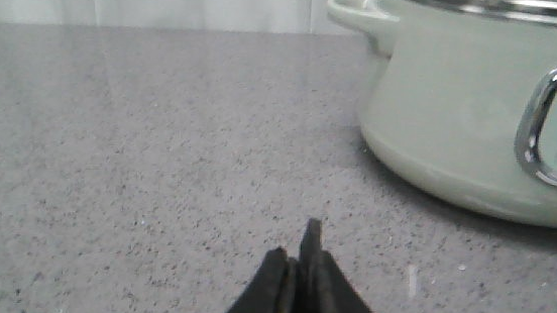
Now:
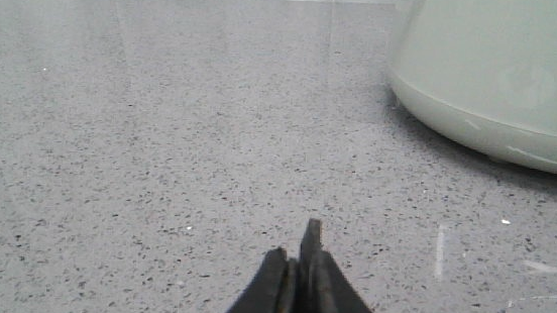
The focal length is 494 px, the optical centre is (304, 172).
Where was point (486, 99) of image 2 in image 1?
[445, 154]
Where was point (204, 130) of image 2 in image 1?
[188, 177]
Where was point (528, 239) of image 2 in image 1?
[481, 284]
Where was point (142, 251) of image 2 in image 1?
[133, 304]
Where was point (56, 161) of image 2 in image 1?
[49, 212]
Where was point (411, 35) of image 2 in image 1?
[378, 92]
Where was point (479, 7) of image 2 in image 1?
[436, 74]
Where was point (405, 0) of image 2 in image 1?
[372, 59]
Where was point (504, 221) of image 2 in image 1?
[460, 267]
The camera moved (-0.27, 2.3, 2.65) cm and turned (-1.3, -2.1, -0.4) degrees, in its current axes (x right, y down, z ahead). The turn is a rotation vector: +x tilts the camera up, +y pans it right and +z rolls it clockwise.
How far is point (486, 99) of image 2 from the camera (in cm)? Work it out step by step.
Same point in image 1: (445, 154)
Lens distortion: small
Corrected for the turn = (445, 154) rotated by (1.3, 2.1, 0.4) degrees = (465, 144)
Parallax in y = 144 - 99 = 45 px
Pixels from centre = 144 - 172 = -28 px
Depth = (focal length × move down - pixels from centre × move ahead) / parallax = (494 × 2.3 - (-28) × 2.65) / 45 = (1136.2 - (-74.2)) / 45 = 1210.4 / 45 = 26.9 cm
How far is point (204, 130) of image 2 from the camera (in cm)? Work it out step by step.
Same point in image 1: (188, 177)
Lens distortion: small
Corrected for the turn = (188, 177) rotated by (1.3, 2.1, 0.4) degrees = (207, 165)
Parallax in y = 165 - 130 = 35 px
Pixels from centre = 165 - 172 = -7 px
Depth = (focal length × move down - pixels from centre × move ahead) / parallax = (494 × 2.3 - (-7) × 2.65) / 35 = (1136.2 - (-18.55)) / 35 = 1154.75 / 35 = 33.0 cm
